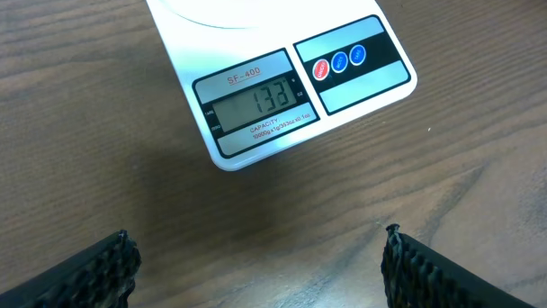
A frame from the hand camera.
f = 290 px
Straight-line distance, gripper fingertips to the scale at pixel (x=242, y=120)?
Estimated at 10.5 cm.
